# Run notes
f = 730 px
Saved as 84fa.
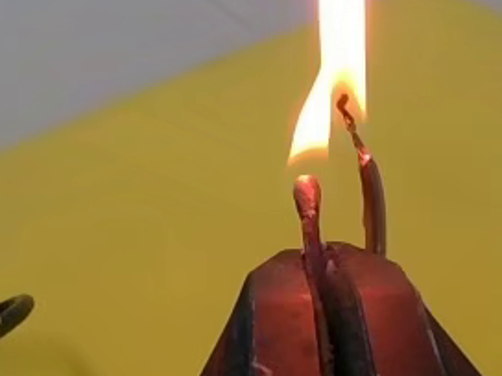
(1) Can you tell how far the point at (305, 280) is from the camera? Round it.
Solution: 0.08 metres
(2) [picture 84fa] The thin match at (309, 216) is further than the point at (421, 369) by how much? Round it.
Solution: 0.03 metres
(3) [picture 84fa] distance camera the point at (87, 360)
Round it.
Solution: 0.27 metres
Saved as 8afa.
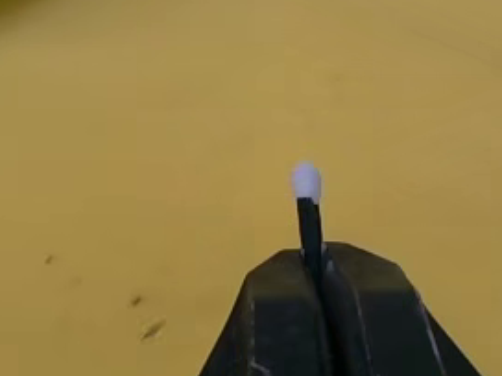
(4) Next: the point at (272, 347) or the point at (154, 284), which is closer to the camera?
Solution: The point at (272, 347)
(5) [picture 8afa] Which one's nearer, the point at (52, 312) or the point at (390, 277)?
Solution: The point at (390, 277)
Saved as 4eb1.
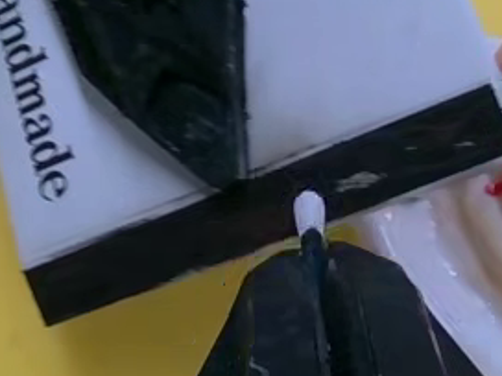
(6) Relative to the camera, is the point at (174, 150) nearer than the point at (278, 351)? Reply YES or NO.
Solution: NO
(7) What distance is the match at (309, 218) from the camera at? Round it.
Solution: 0.10 metres
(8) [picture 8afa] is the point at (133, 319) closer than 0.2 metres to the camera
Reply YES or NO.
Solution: YES
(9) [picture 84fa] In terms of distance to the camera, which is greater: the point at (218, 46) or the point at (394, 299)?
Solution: The point at (218, 46)
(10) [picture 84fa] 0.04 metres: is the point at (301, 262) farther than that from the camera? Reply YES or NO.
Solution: YES
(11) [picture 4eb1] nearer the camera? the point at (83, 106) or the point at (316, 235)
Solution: The point at (316, 235)
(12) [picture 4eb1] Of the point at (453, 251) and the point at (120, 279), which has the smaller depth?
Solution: The point at (120, 279)
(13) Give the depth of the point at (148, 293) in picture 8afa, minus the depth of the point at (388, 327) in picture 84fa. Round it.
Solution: 0.06 metres
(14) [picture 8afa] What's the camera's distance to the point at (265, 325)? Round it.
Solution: 0.07 metres
